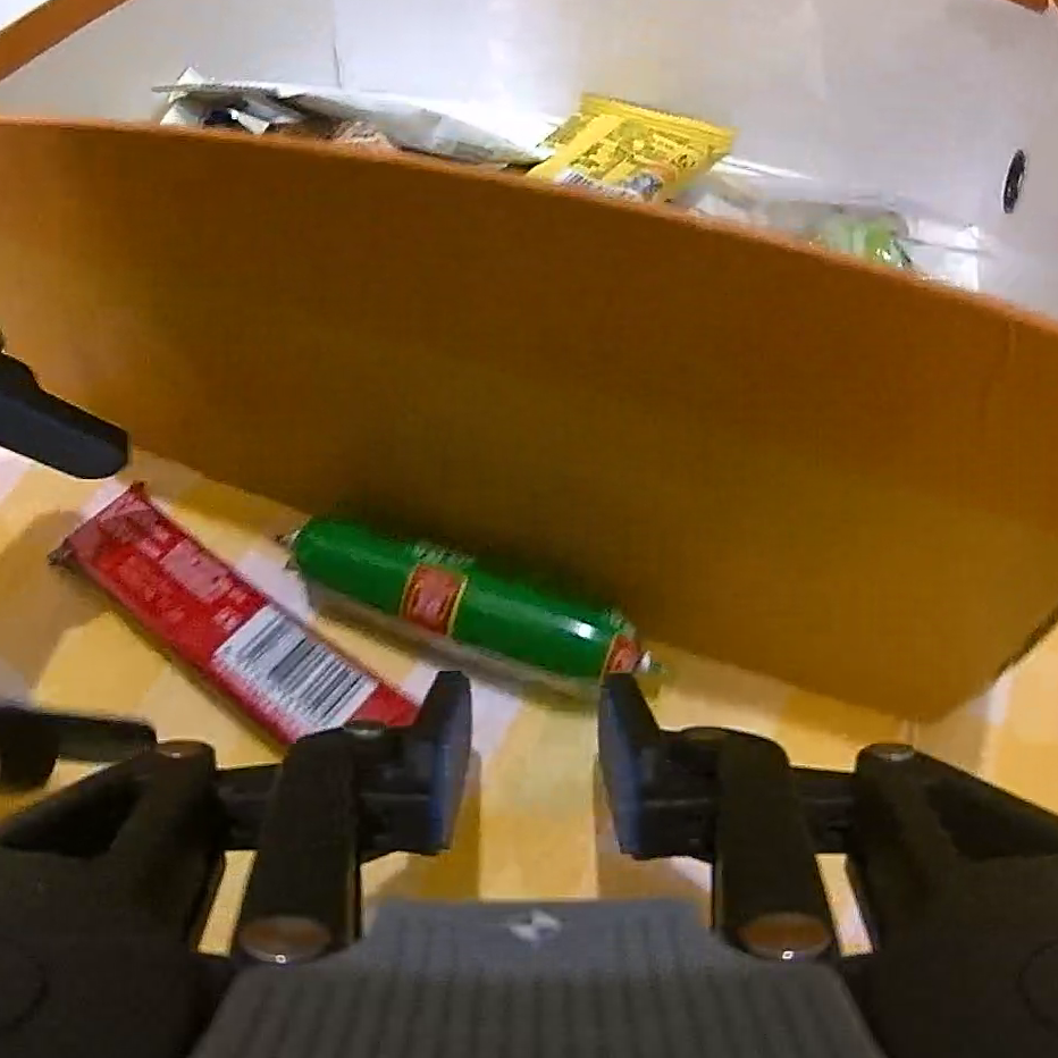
At full length, the green-wrapped snack at x=421, y=585 measures close to 8.7 cm.
Width-wise, the green-wrapped snack at x=421, y=585 comes in at 1.8 cm.
The distance between the lens and the small red-and-white pack is 19.7 cm.
